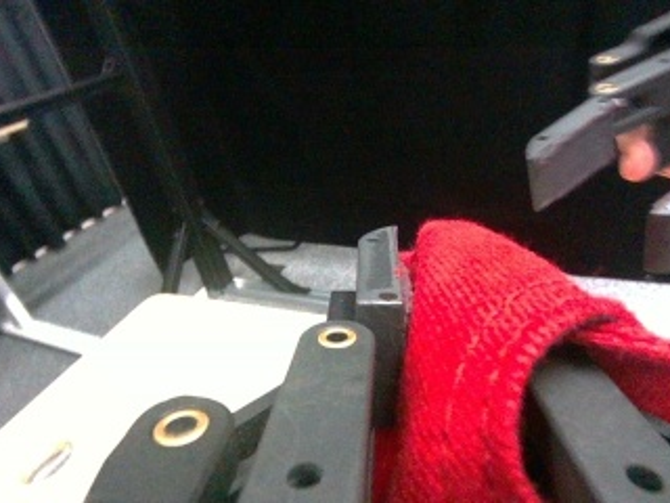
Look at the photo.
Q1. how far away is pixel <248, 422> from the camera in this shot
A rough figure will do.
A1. 70 millimeters

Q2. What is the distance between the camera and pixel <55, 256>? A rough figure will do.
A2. 2253 millimeters

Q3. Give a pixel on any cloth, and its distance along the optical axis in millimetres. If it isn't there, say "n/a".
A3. <490, 346>, 67 millimeters

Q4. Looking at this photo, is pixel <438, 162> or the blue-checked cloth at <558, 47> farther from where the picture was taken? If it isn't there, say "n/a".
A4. n/a

